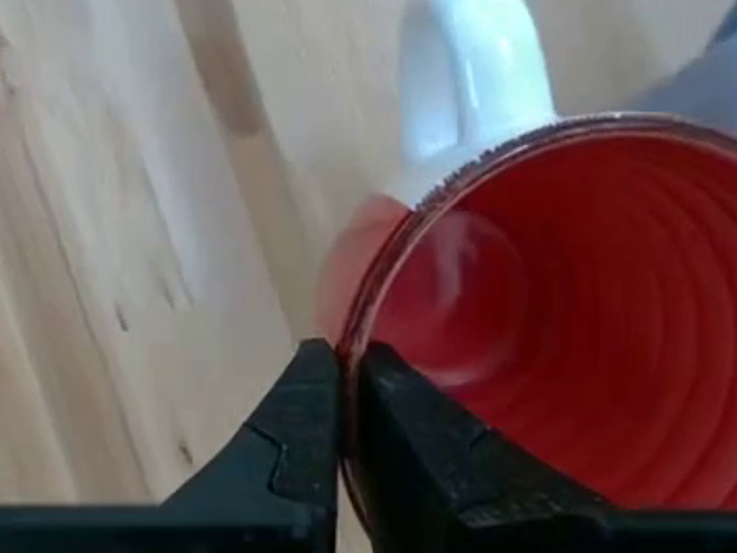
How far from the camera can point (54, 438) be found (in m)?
0.318

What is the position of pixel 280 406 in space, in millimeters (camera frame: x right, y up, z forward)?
(-11, -15, 79)

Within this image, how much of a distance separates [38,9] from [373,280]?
321 mm

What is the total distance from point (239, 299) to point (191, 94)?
11.2 centimetres

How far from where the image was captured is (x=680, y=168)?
0.411ft

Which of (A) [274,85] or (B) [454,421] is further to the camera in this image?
(A) [274,85]

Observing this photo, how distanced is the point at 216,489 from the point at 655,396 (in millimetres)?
114

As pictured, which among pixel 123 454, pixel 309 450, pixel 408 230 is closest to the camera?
pixel 309 450

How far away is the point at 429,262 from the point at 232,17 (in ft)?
0.828

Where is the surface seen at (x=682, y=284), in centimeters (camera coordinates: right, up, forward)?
(6.2, -0.2, 14.4)

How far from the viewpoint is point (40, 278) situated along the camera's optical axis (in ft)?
1.050

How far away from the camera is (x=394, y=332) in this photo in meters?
0.160

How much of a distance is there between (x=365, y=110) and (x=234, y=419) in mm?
179

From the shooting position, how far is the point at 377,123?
370 mm

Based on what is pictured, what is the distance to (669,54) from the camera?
1.387 ft

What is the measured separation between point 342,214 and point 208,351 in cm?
10.1

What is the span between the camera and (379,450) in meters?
0.082

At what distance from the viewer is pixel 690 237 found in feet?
0.453

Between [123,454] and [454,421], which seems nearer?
[454,421]

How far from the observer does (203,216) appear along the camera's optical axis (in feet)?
1.125

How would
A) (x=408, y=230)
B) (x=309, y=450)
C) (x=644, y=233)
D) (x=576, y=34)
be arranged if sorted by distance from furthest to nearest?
(x=576, y=34), (x=644, y=233), (x=408, y=230), (x=309, y=450)

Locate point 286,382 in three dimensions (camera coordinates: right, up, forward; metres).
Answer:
(-0.011, -0.014, 0.087)

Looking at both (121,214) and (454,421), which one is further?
(121,214)
